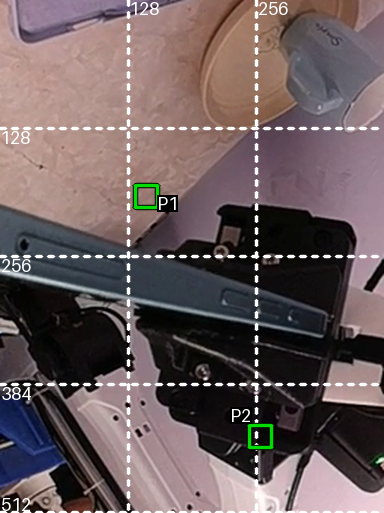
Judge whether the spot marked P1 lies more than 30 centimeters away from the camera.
Yes.

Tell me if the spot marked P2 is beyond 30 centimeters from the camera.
No.

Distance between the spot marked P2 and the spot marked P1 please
Roughly 42.7 centimeters.

